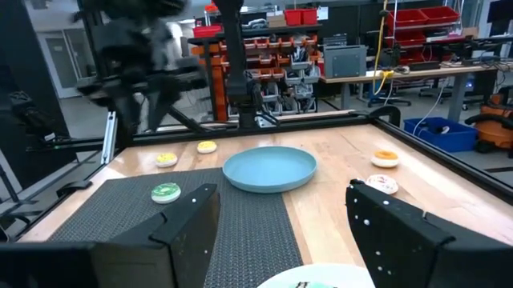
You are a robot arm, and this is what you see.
1. Is the green donut at (167, 191) positioned less than 15cm from the arm's fingertips? (Use "skip" if it's out of view.)
Nope
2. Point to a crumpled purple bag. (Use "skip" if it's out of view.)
skip
